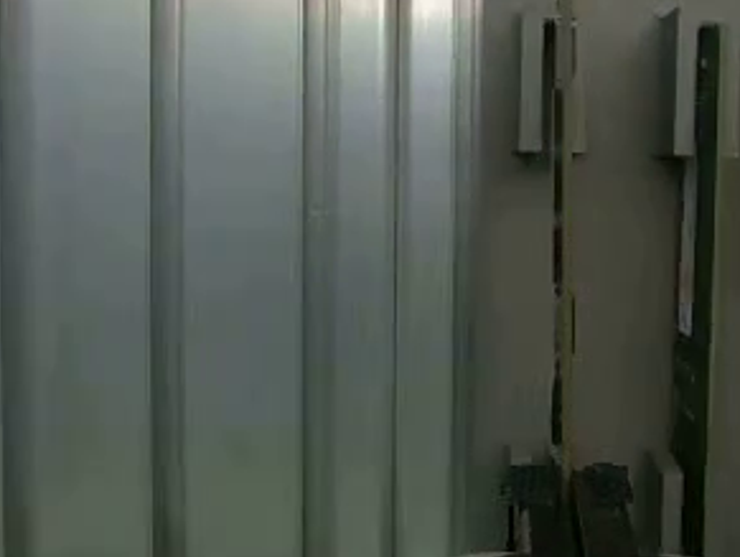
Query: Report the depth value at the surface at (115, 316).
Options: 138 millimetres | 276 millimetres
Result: 276 millimetres
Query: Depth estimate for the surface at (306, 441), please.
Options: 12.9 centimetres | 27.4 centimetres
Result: 27.4 centimetres
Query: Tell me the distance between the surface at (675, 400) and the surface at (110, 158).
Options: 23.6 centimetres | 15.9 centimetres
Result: 15.9 centimetres
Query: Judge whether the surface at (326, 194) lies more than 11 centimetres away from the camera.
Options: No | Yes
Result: Yes
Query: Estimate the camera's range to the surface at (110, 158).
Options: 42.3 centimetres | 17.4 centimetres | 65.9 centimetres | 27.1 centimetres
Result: 27.1 centimetres
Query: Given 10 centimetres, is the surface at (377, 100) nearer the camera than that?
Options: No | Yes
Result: No
